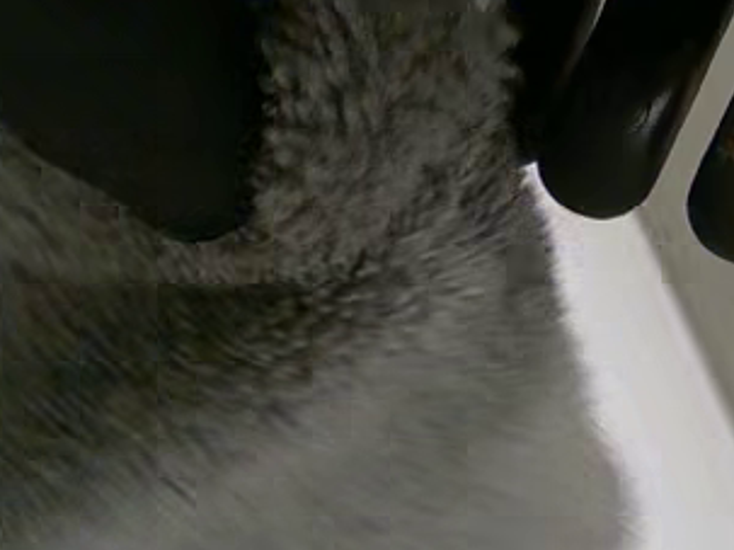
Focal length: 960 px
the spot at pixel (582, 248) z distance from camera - 0.54 m
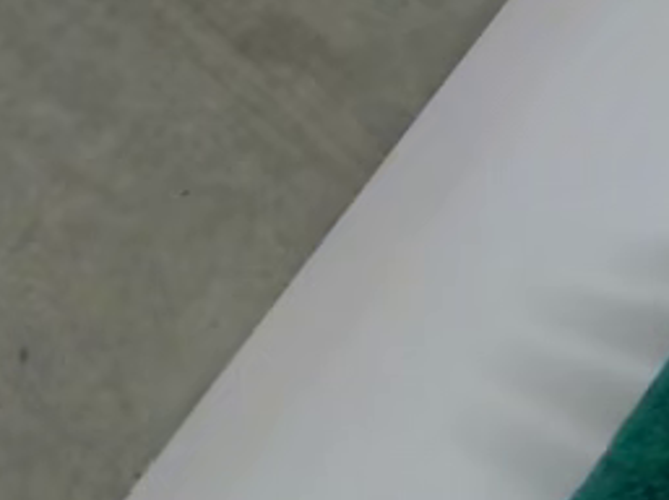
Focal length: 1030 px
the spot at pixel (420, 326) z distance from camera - 0.43 m
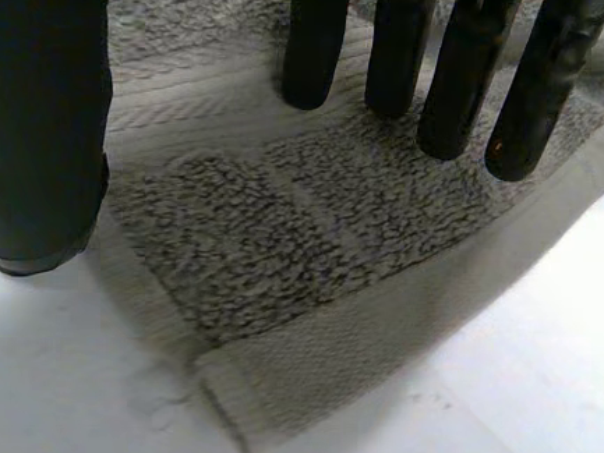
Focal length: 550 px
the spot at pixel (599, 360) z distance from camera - 0.15 m
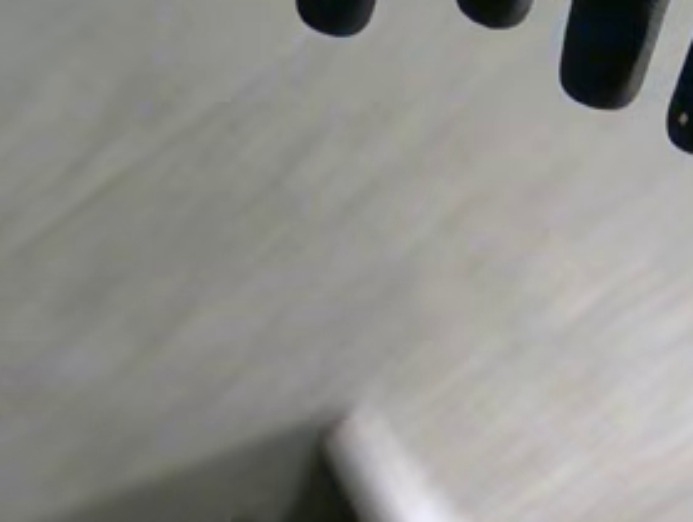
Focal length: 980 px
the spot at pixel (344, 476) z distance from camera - 1.10 m
